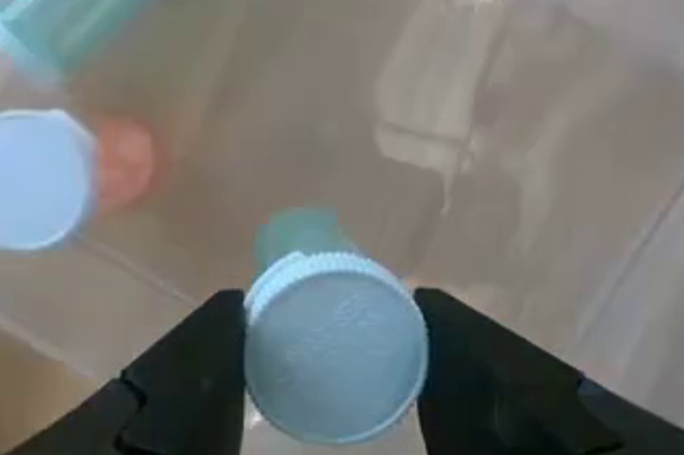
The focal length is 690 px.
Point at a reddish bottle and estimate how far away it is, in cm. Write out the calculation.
Position in the image: (48, 171)
Endpoints: (55, 110), (55, 244)
Span in pixels = 244 - 110 = 134 px
Actual span ≈ 2.5 cm
Depth = focal length × actual span / span in pixels = 690 × 2.5 / 134 = 12.9 cm
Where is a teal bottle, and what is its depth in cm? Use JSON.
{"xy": [330, 338], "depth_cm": 9.3}
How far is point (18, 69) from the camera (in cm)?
19.1
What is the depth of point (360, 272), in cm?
9.3
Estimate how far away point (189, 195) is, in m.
0.19
